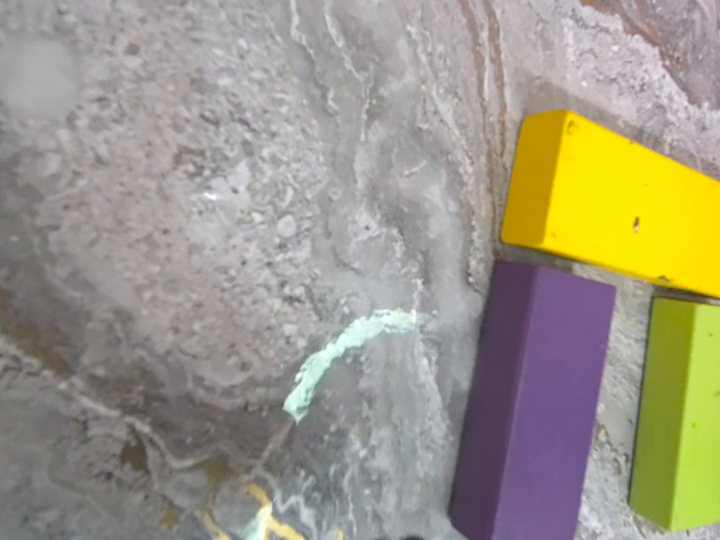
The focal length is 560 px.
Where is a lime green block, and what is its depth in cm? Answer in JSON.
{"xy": [700, 337], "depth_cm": 15.7}
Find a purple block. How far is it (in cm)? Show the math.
Pixel: (546, 316)
Edge pixels: (467, 401), (593, 422)
Apparent span = √((593 − 467)² + (422 − 401)²) = 128 px
Physical span ≈ 3.1 cm
Distance from the camera = focal length × physical span ÷ apparent span = 560 × 3.1 ÷ 128 = 13.6 cm
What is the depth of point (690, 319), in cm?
15.6
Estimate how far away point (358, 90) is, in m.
0.116
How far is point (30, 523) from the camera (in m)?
0.091
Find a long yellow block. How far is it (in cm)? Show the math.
Pixel: (612, 206)
Edge pixels: (622, 273), (654, 153)
Apparent span = √((654 − 622)² + (273 − 153)²) = 124 px
Physical span ≈ 3.0 cm
Distance from the camera = focal length × physical span ÷ apparent span = 560 × 3.0 ÷ 124 = 13.5 cm
